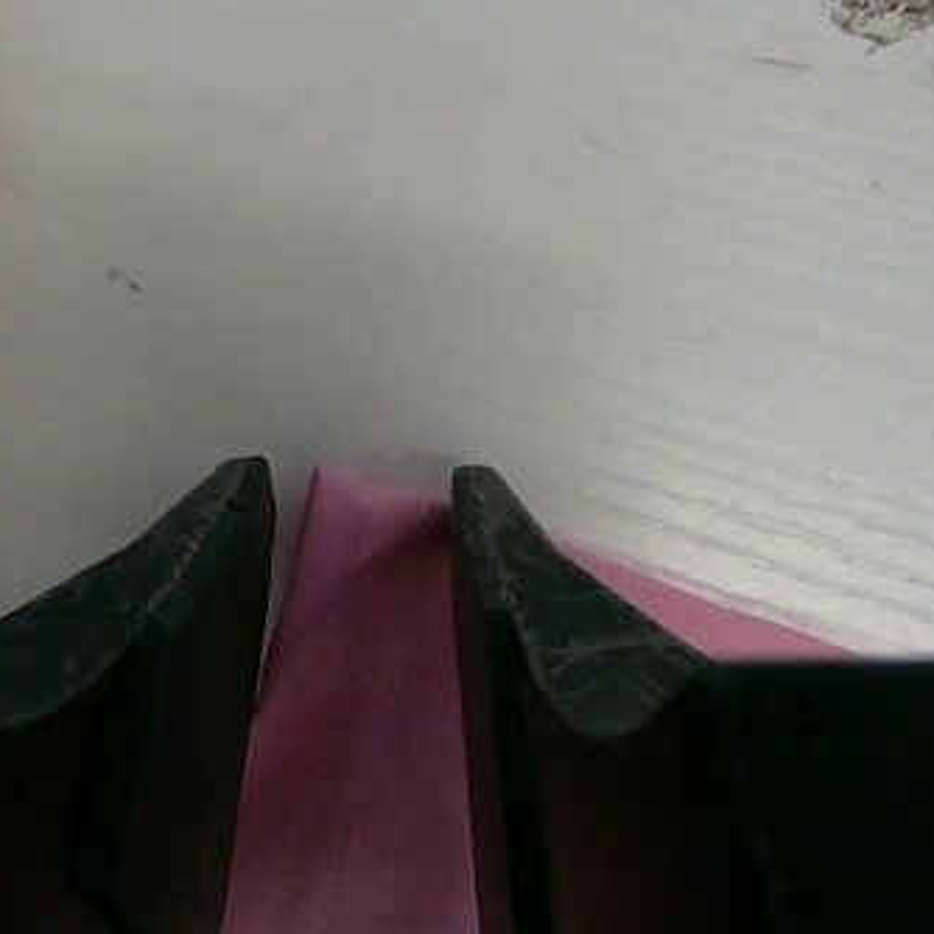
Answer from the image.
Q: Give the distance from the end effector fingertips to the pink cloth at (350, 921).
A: It measures 58 millimetres.
